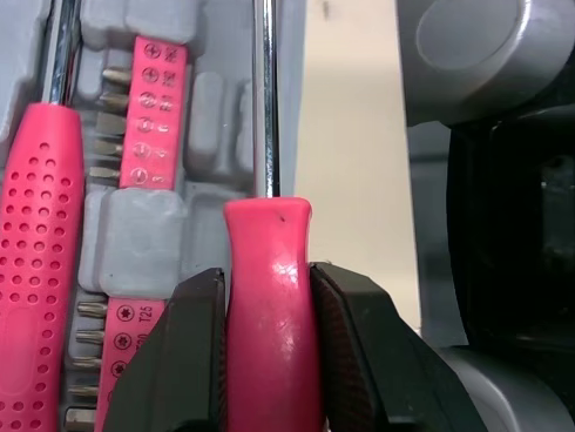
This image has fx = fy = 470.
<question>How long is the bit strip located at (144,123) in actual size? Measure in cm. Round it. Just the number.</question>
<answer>5</answer>
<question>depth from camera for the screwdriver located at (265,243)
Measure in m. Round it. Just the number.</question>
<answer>0.09</answer>
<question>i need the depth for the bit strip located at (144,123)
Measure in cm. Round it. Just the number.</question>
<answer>13</answer>
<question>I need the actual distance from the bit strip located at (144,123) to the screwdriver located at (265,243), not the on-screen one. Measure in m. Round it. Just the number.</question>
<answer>0.07</answer>
